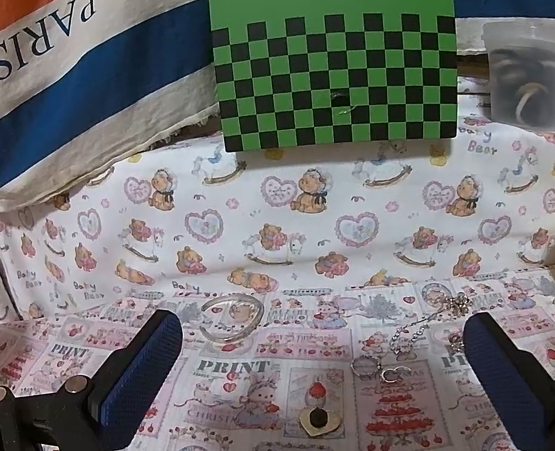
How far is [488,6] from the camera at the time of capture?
0.850ft

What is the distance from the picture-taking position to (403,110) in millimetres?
213

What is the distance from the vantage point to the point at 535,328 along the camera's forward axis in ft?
0.65

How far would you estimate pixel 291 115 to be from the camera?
225mm

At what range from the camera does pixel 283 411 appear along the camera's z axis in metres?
0.18

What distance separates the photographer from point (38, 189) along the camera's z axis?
28.0cm

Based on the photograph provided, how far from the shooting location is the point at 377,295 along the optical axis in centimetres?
28.3

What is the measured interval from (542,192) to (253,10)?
298 millimetres

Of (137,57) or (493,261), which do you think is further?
(493,261)

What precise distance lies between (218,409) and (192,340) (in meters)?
0.08

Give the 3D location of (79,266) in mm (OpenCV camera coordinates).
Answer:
(-227, 47, 329)

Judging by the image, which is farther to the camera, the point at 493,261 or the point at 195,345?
the point at 493,261

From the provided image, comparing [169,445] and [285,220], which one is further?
[285,220]

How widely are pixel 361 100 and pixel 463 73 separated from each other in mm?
209

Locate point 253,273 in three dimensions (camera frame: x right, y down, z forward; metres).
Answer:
(-0.023, 0.045, 0.310)

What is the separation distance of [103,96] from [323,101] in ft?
0.63

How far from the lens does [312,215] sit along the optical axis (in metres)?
0.28
